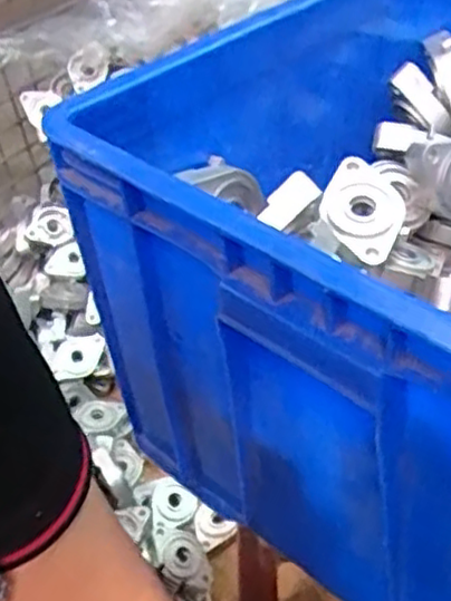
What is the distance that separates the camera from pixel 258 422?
0.451 m

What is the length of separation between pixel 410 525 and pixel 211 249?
17.6cm

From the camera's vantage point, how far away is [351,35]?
2.066ft

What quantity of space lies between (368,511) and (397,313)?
0.560 feet

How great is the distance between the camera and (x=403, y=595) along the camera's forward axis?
17.01 inches

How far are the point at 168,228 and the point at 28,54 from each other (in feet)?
2.950

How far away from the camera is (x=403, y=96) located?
2.045 feet

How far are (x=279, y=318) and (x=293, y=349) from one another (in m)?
0.016

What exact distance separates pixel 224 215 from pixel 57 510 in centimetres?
14.6

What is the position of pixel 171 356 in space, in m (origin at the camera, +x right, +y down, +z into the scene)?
(-0.035, 0.036, 0.489)

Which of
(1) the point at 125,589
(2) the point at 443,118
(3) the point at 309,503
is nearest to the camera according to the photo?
(1) the point at 125,589

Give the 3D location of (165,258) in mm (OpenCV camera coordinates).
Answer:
(-32, -23, 414)

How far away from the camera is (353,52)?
24.93 inches

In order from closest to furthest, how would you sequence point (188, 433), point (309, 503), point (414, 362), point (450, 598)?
point (414, 362) < point (450, 598) < point (309, 503) < point (188, 433)

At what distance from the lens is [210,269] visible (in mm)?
376

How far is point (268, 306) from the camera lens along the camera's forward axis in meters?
0.348

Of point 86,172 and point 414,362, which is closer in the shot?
point 414,362

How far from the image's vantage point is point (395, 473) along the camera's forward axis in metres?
0.365

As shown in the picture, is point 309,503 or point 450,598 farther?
point 309,503

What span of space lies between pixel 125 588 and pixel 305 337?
142 millimetres

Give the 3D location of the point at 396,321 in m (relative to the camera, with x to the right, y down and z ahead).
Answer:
(0.066, 0.008, 0.286)

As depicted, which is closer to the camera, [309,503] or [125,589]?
[125,589]

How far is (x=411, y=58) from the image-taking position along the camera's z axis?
635mm
